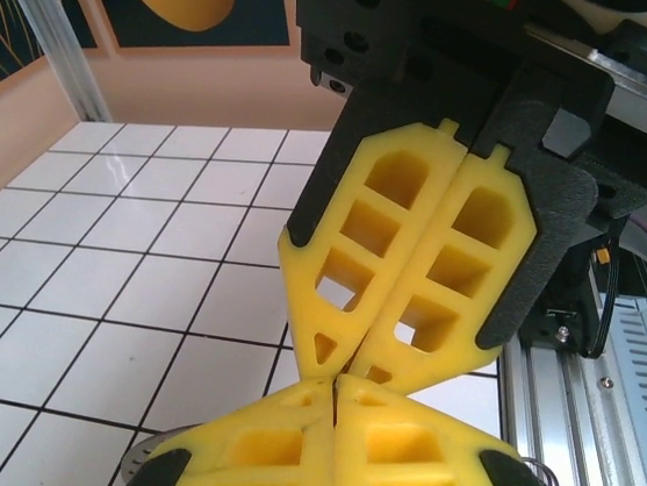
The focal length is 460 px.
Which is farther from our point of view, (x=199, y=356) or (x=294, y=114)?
(x=294, y=114)

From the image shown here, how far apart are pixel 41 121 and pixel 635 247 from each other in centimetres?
89.6

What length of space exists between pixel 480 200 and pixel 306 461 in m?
0.061

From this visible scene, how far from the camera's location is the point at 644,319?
1.410 feet

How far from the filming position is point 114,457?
14.98 inches

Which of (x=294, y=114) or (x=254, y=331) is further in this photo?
(x=294, y=114)

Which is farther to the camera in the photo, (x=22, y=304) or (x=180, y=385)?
(x=22, y=304)

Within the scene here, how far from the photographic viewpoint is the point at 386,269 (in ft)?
0.306

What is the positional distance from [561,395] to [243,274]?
0.331 m

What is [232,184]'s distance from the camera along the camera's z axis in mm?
640

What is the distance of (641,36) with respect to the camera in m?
0.093

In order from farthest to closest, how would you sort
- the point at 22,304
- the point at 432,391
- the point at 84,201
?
1. the point at 84,201
2. the point at 22,304
3. the point at 432,391

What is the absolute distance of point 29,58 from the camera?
0.743 metres

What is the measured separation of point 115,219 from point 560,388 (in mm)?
548

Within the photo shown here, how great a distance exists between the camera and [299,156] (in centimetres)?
67.7

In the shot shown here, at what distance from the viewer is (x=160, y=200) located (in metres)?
0.628

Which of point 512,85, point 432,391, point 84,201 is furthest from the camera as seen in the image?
point 84,201

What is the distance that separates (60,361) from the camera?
45.4 cm

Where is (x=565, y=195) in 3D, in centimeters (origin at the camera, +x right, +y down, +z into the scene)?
(4.7, -0.9, 9.0)

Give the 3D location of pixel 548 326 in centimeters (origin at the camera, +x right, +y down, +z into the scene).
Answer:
(20.8, 7.7, 42.4)

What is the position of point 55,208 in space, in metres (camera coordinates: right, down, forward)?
(-0.376, -0.048, 0.638)

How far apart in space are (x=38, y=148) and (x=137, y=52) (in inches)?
9.08

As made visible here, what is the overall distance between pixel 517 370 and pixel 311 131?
47.0 centimetres
